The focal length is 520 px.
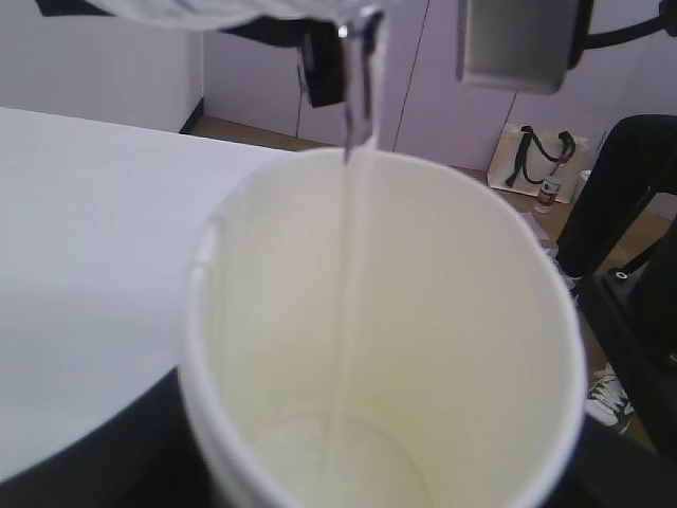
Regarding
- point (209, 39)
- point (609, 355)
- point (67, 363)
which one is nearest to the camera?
point (67, 363)

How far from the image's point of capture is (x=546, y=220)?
1949 mm

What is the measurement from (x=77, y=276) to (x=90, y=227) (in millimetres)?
51

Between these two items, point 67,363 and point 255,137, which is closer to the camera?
point 67,363

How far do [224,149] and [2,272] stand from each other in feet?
0.698

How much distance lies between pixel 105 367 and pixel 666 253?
1.012 ft

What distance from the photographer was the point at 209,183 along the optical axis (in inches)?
16.56

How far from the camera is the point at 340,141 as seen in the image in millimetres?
2078

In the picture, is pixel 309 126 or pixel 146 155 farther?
pixel 309 126

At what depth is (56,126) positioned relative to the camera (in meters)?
0.453

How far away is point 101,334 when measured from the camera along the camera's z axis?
281 mm

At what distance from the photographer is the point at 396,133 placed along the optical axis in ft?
6.760

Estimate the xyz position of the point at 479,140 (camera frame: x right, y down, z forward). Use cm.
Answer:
(56.0, -38.4, 207.3)

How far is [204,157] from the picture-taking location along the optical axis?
0.453 m

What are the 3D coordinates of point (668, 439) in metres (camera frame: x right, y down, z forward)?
(0.165, 0.102, 0.263)

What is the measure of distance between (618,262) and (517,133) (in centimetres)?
59.8

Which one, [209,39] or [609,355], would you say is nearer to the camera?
[609,355]

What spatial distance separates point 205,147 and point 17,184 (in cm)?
15.0

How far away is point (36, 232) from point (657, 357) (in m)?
0.379

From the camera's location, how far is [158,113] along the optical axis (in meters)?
1.529

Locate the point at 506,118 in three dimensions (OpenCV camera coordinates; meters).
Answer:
(0.644, -0.458, 2.014)

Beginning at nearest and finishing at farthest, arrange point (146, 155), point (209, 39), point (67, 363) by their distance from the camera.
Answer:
point (67, 363)
point (146, 155)
point (209, 39)

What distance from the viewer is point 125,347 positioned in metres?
0.277
